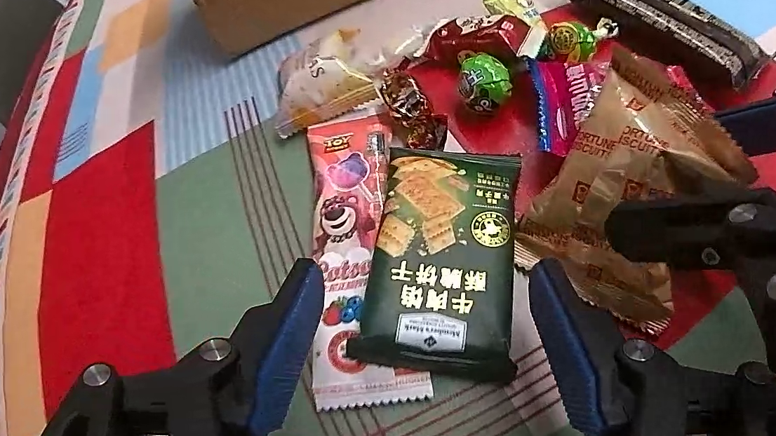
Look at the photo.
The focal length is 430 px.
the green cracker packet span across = 4.6 centimeters
